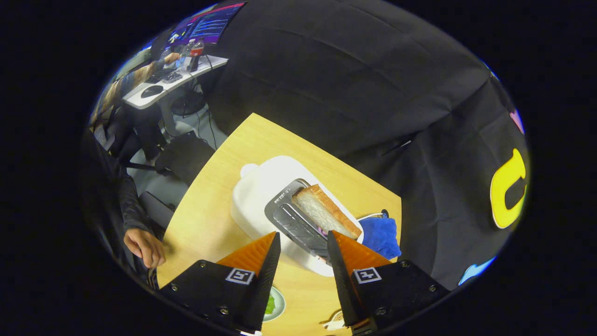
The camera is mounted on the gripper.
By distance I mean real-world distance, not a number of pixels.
Input: I want to know how far the spot at pixel x=369, y=211 is from the spot at pixel x=197, y=155.
Output: 845 mm.
Input: I'm trying to figure out if the spot at pixel x=314, y=128 or the toaster located at x=261, y=186 is closer to the camera. Which?
Output: The toaster located at x=261, y=186.
Input: What's the distance between the spot at pixel x=211, y=182 and the toaster located at x=261, y=186?
Output: 200 mm.
Input: Quick one: depth of the spot at pixel x=204, y=115?
Output: 1141 mm.
Input: I need to know which of the spot at pixel x=211, y=182 and the spot at pixel x=348, y=233 is farther from the camera.
Output: The spot at pixel x=211, y=182.
Input: What depth does the camera see the spot at pixel x=349, y=196 at?
Output: 477 mm.
